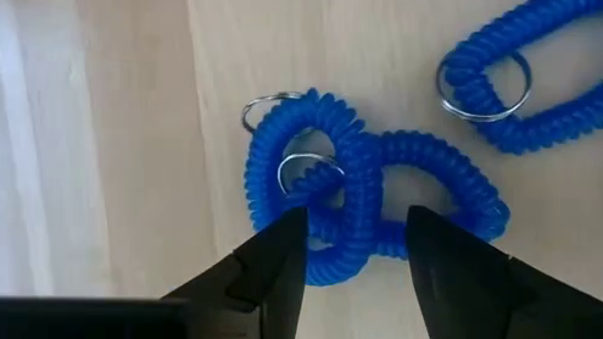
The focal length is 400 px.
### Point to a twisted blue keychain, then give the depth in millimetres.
(355, 178), 111 mm

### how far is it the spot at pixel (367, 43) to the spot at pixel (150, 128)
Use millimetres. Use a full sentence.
Measured point to point, the spot at pixel (367, 43) and the spot at pixel (150, 128) are 84 mm apart.

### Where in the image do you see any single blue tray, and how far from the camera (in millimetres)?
I'd need a view that shows the single blue tray, and this one doesn't.

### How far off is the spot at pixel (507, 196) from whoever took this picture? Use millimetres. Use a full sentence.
The spot at pixel (507, 196) is at a depth of 108 mm.

